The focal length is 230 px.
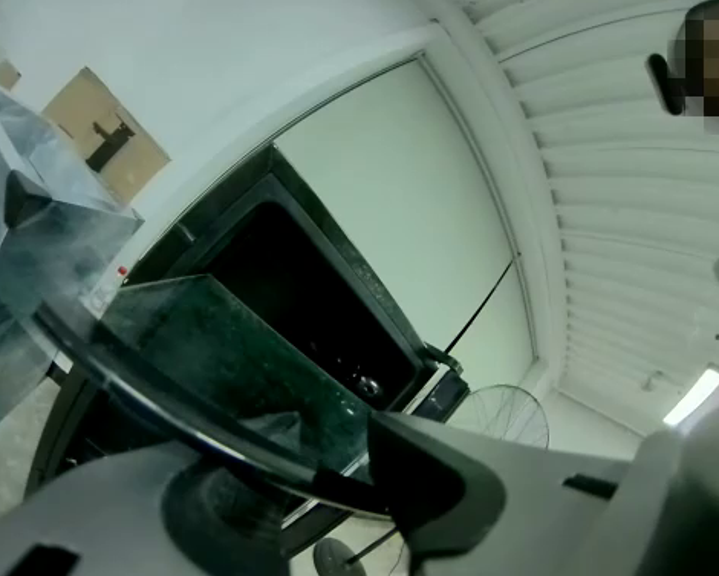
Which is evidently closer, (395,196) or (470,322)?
(395,196)

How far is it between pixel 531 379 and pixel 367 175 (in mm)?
3087

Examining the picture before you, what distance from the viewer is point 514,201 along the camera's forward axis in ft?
5.32

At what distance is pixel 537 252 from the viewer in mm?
1799

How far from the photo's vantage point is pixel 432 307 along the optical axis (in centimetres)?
150.0

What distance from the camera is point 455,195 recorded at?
1445 millimetres

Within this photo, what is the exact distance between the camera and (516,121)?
122.9 cm

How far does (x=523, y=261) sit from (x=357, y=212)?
1719mm

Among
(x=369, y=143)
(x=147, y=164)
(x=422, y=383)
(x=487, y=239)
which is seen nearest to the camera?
(x=422, y=383)

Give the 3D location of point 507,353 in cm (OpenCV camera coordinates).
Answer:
(155.1, 65.3, 217.9)

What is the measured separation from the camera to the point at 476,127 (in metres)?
1.38

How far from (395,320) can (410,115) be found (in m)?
1.42

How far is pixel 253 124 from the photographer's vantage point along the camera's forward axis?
2.171ft

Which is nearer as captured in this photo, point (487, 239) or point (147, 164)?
point (147, 164)

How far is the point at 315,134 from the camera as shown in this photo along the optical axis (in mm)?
969

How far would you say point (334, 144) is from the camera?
1.02 m

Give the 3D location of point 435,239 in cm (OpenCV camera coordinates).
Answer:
(47.2, -30.1, 141.4)

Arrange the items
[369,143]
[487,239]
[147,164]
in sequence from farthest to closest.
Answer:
1. [487,239]
2. [369,143]
3. [147,164]

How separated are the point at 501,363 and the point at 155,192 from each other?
9.428ft

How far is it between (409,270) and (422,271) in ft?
0.37

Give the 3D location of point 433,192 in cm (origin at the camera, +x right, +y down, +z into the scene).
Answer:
(45.8, -58.3, 135.2)

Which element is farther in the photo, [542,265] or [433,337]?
[542,265]

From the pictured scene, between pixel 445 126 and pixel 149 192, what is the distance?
1.65m
